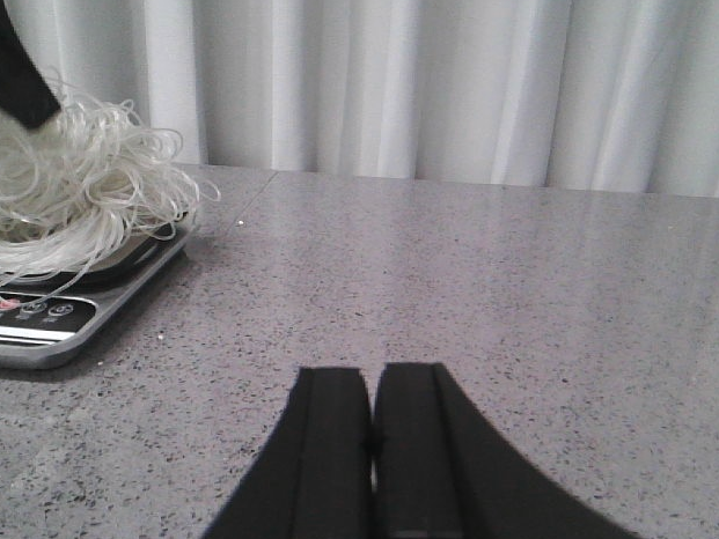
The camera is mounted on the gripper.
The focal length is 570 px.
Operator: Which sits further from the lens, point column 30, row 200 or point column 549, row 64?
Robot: point column 549, row 64
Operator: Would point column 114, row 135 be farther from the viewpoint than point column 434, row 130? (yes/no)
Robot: no
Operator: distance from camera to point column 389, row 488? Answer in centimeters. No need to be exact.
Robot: around 8 centimetres
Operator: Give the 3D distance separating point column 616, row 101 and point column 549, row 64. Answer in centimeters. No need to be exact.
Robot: around 9 centimetres
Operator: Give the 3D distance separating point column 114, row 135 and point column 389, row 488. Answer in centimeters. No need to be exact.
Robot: around 34 centimetres
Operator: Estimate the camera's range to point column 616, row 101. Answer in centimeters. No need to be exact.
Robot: around 65 centimetres
